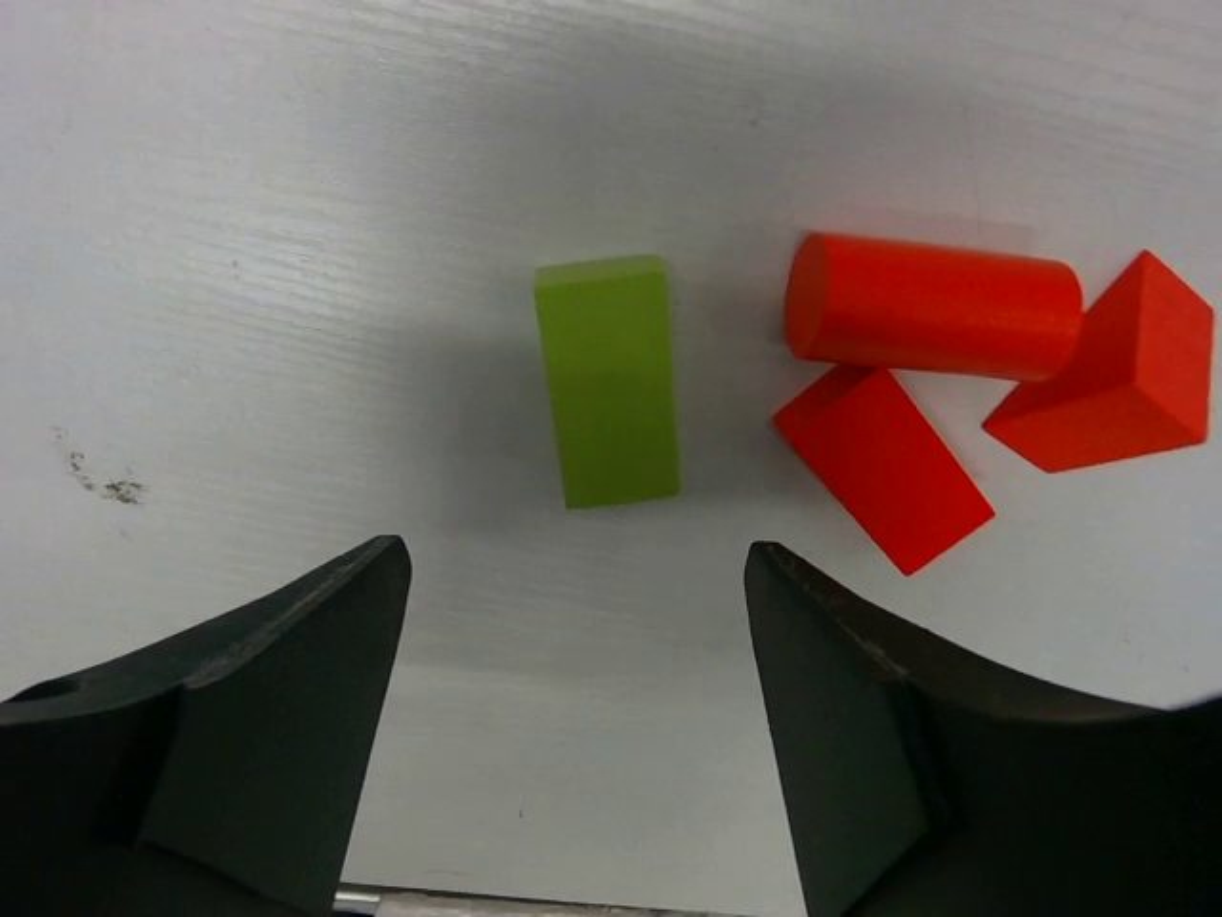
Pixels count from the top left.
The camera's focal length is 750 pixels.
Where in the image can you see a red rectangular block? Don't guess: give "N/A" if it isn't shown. [883, 469]
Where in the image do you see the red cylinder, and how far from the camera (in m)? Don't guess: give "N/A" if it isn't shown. [932, 306], 0.135 metres
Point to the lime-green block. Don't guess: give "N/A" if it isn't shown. [610, 381]
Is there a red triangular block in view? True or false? true
